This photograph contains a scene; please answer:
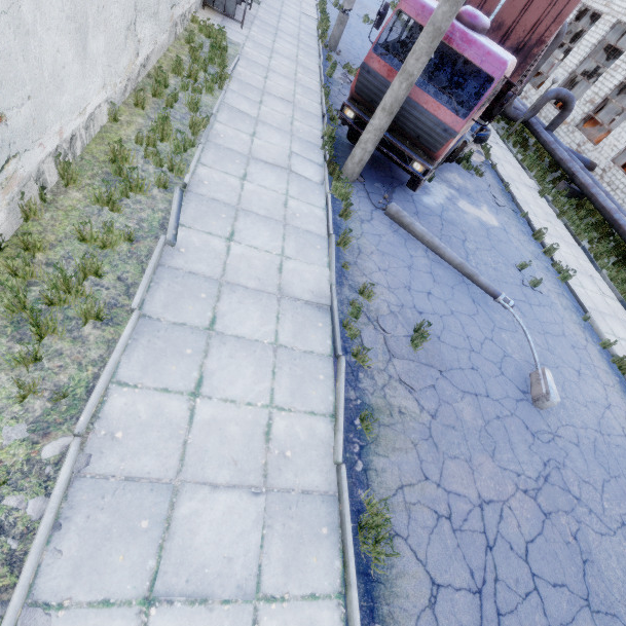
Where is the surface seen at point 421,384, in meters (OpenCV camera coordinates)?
(1.91, 1.26, 5.80)

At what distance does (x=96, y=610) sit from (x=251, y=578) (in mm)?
1369

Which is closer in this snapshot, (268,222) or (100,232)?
(100,232)

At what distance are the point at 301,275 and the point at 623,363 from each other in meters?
9.58

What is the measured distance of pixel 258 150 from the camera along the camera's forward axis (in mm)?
8098

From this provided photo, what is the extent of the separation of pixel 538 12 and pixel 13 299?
13.0 meters

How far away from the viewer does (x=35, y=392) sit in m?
3.43

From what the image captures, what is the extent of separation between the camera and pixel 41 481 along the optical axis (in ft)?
10.3

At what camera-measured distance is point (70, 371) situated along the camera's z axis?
12.4 feet

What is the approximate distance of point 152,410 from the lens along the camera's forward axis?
3.90 m

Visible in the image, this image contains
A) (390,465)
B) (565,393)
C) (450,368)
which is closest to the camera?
(390,465)

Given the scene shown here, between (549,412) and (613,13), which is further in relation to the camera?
(613,13)

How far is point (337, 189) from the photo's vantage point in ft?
27.3

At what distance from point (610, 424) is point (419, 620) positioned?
6.80 metres

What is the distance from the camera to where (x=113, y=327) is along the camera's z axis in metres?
4.26

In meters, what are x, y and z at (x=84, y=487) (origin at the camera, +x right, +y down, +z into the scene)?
(-2.28, 1.75, 3.26)

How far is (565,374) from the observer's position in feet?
26.4

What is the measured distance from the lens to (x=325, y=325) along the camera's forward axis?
578cm

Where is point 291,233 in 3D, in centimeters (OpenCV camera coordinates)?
(-45, -165, 682)

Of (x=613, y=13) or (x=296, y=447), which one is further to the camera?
(x=613, y=13)

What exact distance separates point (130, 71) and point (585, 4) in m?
34.6

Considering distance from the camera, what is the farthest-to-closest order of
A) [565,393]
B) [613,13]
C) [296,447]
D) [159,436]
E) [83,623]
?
1. [613,13]
2. [565,393]
3. [296,447]
4. [159,436]
5. [83,623]

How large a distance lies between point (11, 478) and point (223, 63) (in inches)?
443
